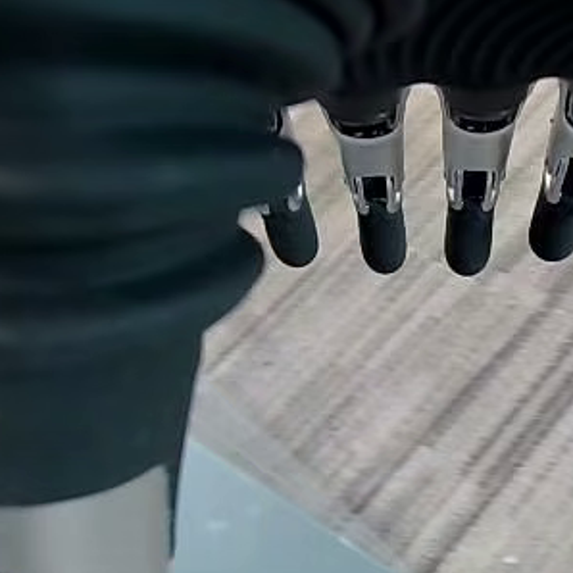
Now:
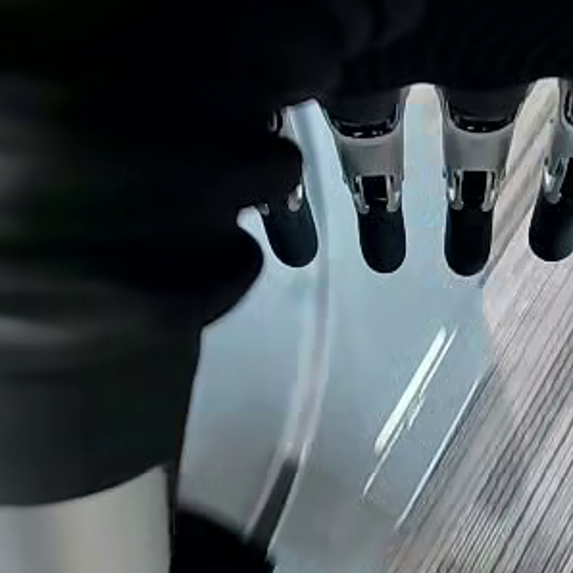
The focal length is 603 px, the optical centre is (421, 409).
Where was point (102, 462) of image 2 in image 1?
on the gripper
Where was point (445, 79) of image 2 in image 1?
on the gripper
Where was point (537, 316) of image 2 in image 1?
out of view
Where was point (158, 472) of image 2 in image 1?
on the gripper
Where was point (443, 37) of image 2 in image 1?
on the gripper
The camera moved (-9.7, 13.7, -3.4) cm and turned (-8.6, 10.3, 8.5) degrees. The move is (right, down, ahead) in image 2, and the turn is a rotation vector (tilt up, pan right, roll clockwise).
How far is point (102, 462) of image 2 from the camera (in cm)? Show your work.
In image 1: it moves with the camera, so can't triangulate
Estimated depth ≈ 6.4 cm
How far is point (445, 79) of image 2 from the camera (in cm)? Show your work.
In image 1: it moves with the camera, so can't triangulate
Estimated depth ≈ 8.5 cm
